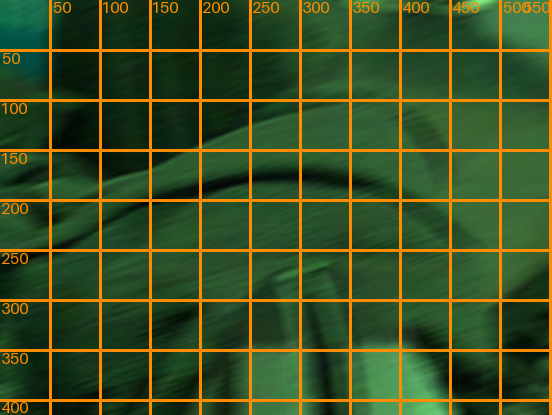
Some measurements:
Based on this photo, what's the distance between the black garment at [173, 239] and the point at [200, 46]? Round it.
8 centimetres
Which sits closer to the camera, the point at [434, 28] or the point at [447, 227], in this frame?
the point at [447, 227]
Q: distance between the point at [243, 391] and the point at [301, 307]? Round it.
2 centimetres
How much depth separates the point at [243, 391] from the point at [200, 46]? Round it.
13 centimetres
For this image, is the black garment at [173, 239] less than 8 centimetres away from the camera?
no
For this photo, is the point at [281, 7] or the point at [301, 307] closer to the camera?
the point at [301, 307]
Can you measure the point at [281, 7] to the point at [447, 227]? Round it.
7 centimetres
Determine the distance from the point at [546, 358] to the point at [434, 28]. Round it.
116 centimetres
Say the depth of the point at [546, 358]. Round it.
21 centimetres
